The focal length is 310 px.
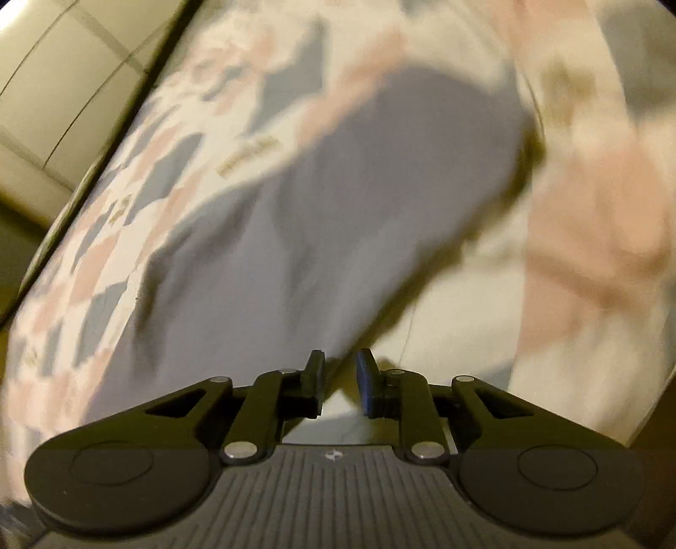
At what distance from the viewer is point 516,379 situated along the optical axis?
0.385 ft

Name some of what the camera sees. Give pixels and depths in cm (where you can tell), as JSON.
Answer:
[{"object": "bedspread", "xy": [169, 169]}, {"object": "garment", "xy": [338, 211], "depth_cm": 19.3}]

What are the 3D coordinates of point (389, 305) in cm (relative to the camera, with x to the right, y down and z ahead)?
(2.4, 0.7, 15.8)

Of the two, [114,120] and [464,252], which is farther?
[114,120]

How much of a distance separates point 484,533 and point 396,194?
173mm

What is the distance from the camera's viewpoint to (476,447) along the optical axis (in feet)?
0.185

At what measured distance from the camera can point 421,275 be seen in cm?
15.5

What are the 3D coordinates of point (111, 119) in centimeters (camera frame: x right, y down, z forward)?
(-133.3, -99.8, 125.5)

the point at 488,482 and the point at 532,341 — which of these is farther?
the point at 532,341

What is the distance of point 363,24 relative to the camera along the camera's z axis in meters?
0.254

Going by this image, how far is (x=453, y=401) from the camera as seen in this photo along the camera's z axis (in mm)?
82

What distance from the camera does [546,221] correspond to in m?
0.134

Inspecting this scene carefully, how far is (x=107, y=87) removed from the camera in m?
1.098

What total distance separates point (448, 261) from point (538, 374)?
2.79 inches

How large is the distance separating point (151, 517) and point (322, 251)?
16.7cm

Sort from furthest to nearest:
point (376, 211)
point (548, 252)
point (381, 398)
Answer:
point (376, 211) > point (548, 252) > point (381, 398)

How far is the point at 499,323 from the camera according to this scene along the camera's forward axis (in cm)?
13.0

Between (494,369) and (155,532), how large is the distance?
0.133 meters
